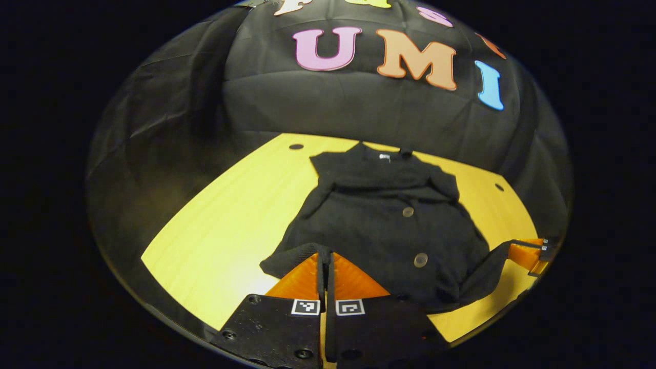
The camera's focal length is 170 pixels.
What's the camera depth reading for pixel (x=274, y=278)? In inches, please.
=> About 7.4 inches.
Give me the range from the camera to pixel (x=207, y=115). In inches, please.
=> About 23.0 inches.
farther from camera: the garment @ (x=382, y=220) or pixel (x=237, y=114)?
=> Pixel (x=237, y=114).
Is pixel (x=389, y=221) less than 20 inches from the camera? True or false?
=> True.
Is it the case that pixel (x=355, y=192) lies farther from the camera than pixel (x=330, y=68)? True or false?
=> False.
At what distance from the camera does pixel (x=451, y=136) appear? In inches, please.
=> About 20.8 inches.
